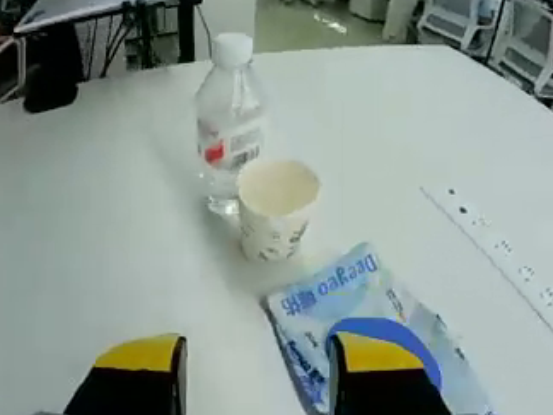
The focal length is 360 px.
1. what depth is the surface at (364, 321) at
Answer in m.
0.275 m.
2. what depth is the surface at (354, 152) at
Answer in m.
0.466 m.
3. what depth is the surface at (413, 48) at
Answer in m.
0.851 m.
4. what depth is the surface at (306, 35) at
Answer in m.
3.252 m.
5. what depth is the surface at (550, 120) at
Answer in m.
0.652 m.
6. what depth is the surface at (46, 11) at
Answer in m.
0.477 m.
